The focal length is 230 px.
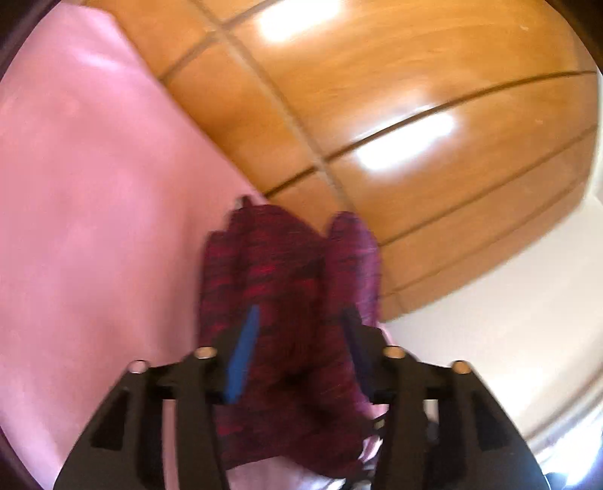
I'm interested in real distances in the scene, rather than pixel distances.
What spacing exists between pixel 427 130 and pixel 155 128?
58.2 centimetres

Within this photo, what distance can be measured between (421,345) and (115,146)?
1.61 metres

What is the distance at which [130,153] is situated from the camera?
0.17m

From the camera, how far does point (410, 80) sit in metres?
0.37

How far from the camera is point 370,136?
485 mm

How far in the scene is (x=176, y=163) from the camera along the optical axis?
9.59 inches

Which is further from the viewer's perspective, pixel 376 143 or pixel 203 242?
pixel 376 143

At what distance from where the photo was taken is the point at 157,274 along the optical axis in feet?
0.54

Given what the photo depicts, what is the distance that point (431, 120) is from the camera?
1.450 feet

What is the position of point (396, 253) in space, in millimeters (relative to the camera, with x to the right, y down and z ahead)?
(365, 9, 825)

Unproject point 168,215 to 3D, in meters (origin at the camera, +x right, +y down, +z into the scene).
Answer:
(-0.131, -0.036, 0.202)

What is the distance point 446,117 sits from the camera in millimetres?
429

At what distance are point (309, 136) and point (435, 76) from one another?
13.88 inches

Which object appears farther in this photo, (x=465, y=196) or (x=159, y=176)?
(x=465, y=196)

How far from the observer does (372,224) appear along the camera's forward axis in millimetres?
711

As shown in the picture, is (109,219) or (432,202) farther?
(432,202)

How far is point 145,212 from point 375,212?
2.060 ft
